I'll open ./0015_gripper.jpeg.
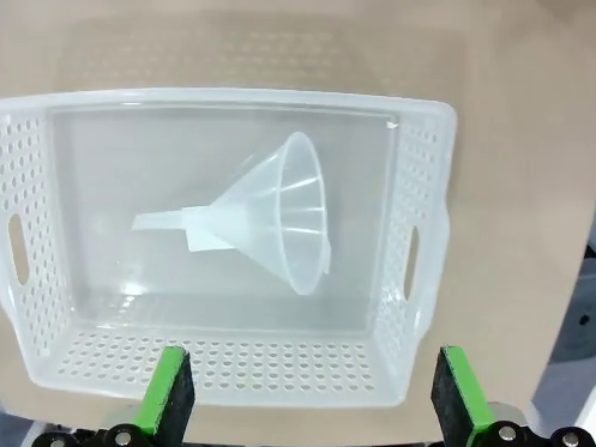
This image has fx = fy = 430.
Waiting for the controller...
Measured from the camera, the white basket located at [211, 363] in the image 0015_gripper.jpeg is 32.2 cm away.
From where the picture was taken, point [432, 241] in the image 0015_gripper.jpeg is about 25.8 cm away.
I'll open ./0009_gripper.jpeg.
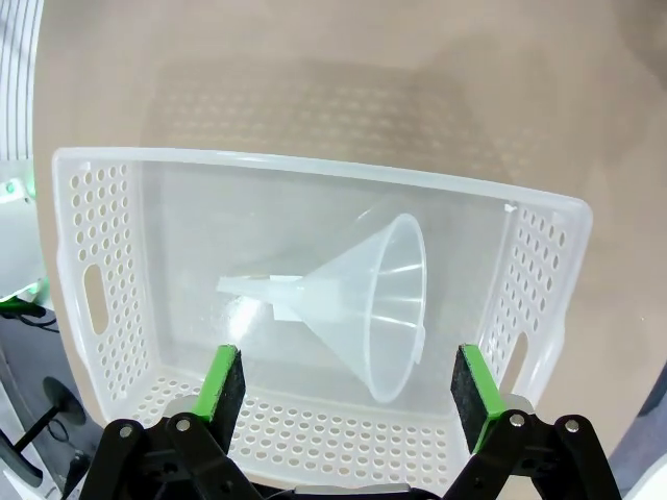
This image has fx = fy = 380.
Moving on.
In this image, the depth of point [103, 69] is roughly 22.3 cm.
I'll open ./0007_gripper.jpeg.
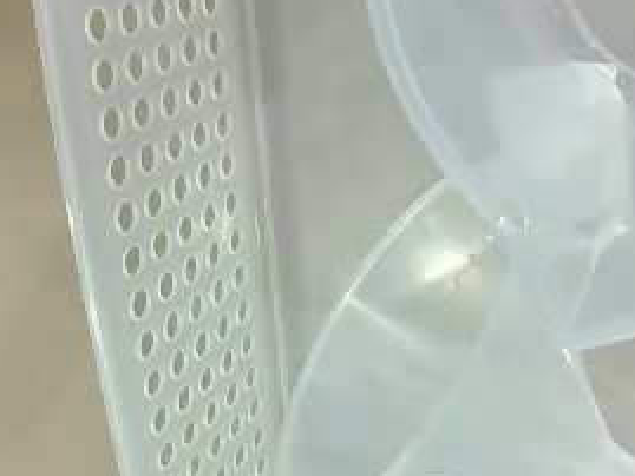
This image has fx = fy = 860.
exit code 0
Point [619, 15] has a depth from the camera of 20.8 cm.
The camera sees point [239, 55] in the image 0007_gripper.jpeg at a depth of 24.7 cm.
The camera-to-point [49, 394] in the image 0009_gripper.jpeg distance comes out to 163.7 cm.
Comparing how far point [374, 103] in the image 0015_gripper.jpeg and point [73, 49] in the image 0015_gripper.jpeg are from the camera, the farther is point [73, 49] in the image 0015_gripper.jpeg.
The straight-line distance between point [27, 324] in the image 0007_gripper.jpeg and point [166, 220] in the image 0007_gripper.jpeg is 13.7 cm.
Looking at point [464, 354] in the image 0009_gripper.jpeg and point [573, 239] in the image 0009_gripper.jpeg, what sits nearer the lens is point [464, 354] in the image 0009_gripper.jpeg.
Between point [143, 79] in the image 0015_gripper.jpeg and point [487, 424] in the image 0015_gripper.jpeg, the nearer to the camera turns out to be point [487, 424] in the image 0015_gripper.jpeg.
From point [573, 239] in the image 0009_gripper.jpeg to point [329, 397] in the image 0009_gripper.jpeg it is 21.5 cm.
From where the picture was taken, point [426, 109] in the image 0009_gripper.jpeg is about 20.9 cm away.
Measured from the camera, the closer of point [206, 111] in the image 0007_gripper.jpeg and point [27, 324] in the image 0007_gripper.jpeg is point [206, 111] in the image 0007_gripper.jpeg.
